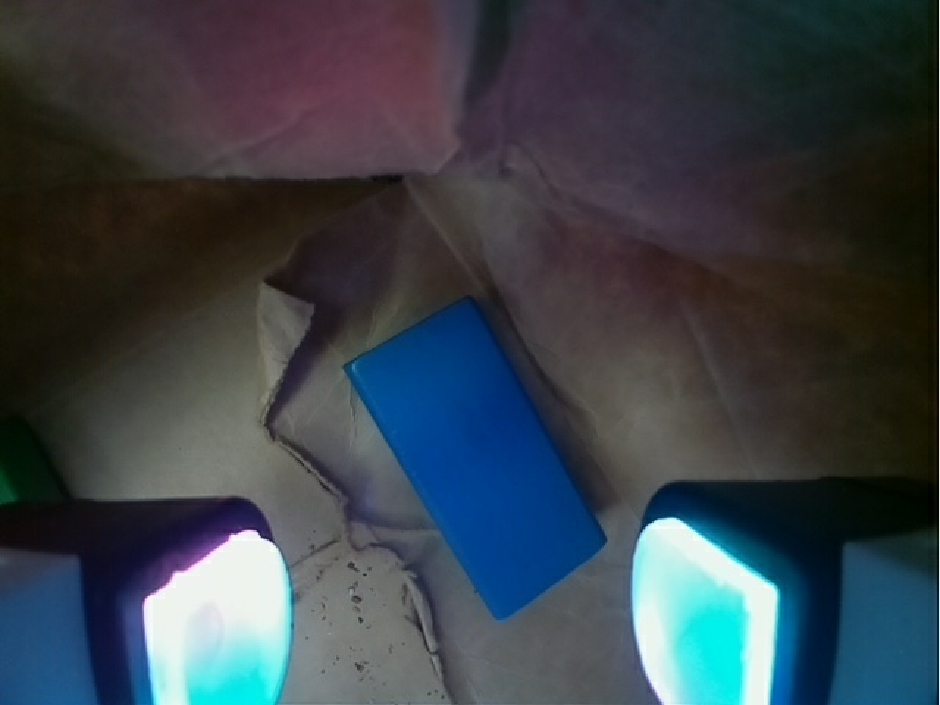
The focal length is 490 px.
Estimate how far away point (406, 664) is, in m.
0.119
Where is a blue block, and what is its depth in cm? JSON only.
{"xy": [442, 392], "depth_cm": 11.1}
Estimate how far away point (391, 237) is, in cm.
12.1
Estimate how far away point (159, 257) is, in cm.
11.9
